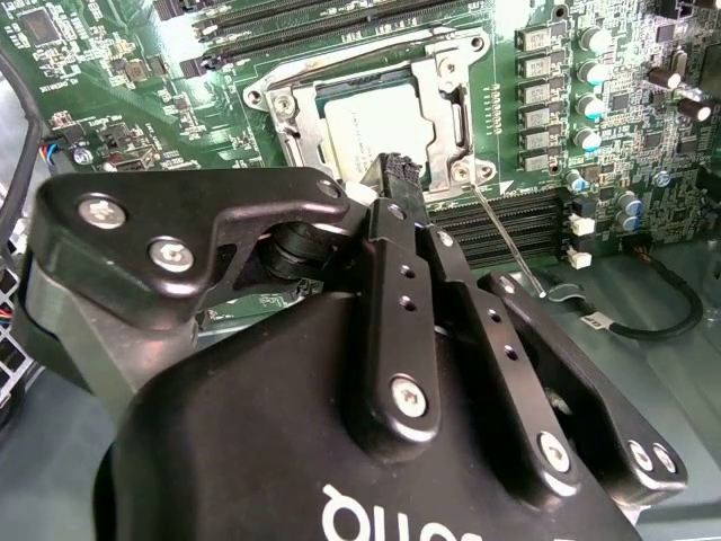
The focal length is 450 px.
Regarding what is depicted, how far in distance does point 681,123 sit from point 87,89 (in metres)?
0.260

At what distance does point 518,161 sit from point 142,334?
0.185 m

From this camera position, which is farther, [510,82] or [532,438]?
[510,82]

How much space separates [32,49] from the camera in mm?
180

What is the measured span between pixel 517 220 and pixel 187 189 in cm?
17.7

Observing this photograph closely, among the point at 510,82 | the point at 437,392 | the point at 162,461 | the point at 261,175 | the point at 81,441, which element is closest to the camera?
the point at 162,461

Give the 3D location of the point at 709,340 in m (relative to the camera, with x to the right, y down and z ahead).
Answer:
(0.147, 0.030, 0.185)

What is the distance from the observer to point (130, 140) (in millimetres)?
202

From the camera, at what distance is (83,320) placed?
0.069 m

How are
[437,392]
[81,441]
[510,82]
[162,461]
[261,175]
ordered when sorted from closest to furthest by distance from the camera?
[162,461] < [437,392] < [261,175] < [510,82] < [81,441]

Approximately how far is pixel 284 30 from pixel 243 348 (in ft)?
0.483

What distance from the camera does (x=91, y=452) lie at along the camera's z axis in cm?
21.4

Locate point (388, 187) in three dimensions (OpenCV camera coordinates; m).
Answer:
(0.010, -0.027, 0.148)

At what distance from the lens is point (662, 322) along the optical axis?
0.197 meters

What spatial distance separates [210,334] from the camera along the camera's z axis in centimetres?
26.1

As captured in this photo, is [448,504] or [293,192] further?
[293,192]

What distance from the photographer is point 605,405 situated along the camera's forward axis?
9.6 centimetres

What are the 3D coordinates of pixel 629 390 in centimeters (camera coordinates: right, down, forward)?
(11.0, 4.9, 18.0)

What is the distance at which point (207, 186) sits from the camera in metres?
0.093

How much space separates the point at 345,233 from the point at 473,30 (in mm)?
113

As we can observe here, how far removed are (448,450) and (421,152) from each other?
150 mm

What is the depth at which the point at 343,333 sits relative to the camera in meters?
0.085

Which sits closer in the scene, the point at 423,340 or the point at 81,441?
the point at 423,340
